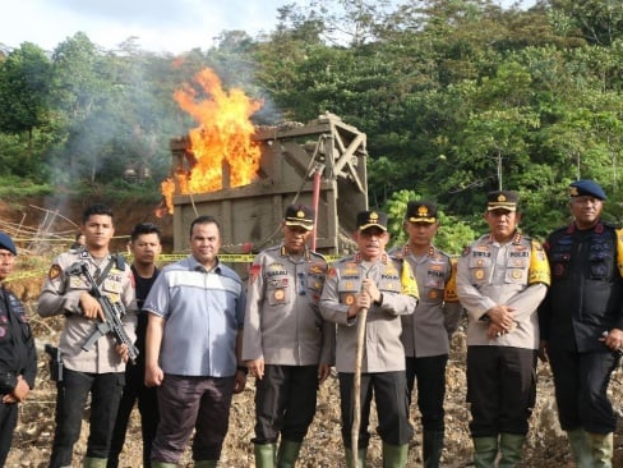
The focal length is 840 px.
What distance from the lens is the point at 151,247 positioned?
19.5ft

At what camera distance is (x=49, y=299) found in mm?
5377

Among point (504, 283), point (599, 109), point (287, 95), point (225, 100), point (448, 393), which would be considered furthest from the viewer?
point (287, 95)

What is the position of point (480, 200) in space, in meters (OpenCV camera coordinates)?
(3.99, -0.80, 19.72)

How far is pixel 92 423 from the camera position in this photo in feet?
18.1

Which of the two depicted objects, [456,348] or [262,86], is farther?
[262,86]

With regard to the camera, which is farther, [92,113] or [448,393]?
[92,113]

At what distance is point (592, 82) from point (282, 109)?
9739 millimetres

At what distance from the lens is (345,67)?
89.1ft

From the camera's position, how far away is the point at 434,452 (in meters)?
5.69

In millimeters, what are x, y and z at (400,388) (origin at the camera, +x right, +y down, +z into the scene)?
(574, 994, 5423)

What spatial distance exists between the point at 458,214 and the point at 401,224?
15.2ft

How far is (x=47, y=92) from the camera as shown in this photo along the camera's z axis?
27.8 m

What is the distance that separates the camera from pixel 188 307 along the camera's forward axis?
212 inches

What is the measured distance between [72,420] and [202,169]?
7800 mm

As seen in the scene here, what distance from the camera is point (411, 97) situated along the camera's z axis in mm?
23316

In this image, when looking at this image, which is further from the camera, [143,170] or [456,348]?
[143,170]

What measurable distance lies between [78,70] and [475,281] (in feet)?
80.3

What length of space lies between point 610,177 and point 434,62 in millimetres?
11804

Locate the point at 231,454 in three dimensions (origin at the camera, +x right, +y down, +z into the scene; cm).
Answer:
(-70, 194, 746)

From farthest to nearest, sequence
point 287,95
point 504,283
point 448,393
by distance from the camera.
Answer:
point 287,95, point 448,393, point 504,283

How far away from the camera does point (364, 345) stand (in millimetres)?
5405

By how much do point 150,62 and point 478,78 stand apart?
43.7 ft
